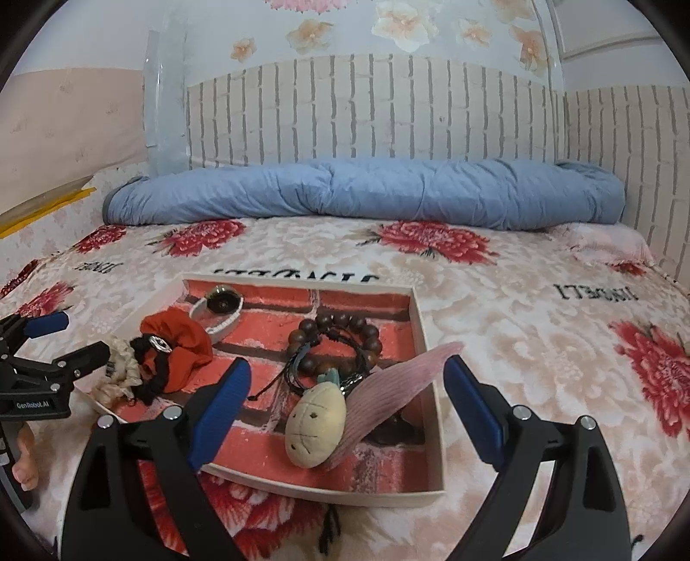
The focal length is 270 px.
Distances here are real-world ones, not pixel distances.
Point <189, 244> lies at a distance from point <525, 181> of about 89.5 cm.
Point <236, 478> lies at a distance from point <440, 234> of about 59.0 cm.
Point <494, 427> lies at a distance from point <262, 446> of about 16.4 cm.
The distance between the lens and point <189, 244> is 54.9 cm.
